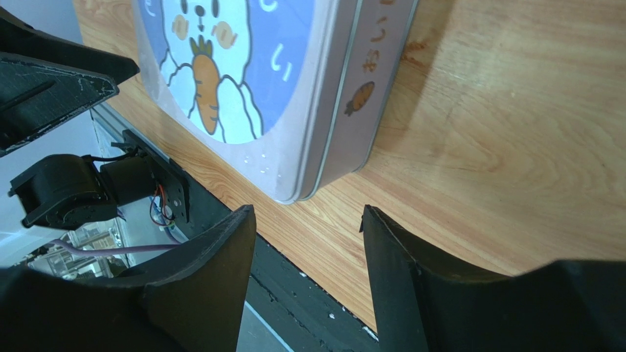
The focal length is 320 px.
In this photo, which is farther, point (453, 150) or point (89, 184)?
point (89, 184)

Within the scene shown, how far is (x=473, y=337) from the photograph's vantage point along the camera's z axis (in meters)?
0.052

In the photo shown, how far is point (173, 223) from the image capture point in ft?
1.577

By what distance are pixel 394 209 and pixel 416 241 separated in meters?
0.101

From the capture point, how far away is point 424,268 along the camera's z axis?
7.2 centimetres

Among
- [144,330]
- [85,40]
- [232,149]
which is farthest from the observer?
[85,40]

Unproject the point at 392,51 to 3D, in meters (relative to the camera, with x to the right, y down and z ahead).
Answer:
(0.040, -0.059, 0.150)

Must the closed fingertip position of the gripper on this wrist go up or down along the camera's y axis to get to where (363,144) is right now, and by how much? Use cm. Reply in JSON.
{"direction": "up", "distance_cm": 3.4}

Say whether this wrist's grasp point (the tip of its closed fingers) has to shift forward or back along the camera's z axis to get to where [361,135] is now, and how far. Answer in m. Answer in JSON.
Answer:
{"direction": "forward", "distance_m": 0.023}

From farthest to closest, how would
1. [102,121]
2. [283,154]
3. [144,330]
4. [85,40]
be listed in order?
1. [102,121]
2. [85,40]
3. [283,154]
4. [144,330]

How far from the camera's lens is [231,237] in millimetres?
102

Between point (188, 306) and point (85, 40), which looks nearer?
point (188, 306)

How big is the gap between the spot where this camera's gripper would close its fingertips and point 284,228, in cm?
14.3

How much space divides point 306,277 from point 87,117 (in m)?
0.631

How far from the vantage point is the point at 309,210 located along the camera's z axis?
254mm

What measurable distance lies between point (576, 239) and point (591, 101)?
0.191ft

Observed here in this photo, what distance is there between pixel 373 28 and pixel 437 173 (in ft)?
0.269

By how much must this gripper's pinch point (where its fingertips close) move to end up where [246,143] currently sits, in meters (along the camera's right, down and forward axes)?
(-0.034, -0.034, 0.027)

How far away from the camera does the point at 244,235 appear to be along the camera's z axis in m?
0.122

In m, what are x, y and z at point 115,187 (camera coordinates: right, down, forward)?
(-0.255, 0.016, 0.413)

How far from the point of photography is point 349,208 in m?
0.222

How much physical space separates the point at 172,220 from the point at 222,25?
38.8 centimetres

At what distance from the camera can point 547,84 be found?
12.3cm

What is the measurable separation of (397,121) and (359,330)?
7.03 inches

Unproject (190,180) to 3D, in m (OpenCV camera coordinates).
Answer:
(-0.150, 0.007, 0.400)

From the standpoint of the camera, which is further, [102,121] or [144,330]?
[102,121]

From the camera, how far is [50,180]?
1.184 ft
